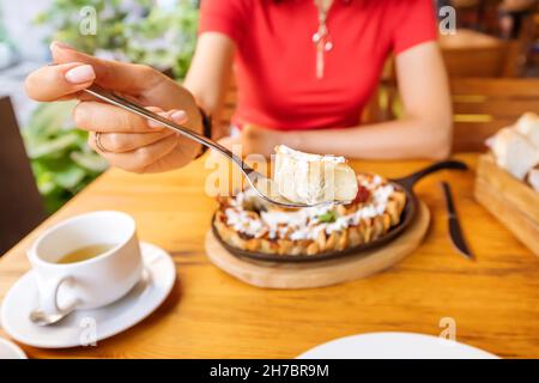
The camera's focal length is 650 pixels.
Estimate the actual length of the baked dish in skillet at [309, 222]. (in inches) 8.0 in
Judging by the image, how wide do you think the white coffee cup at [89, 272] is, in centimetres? 8.7 cm
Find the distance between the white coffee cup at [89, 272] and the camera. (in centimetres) 58.8 cm
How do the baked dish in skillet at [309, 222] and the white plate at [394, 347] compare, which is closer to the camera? The white plate
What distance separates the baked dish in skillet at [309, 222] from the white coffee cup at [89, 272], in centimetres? 24.1 cm
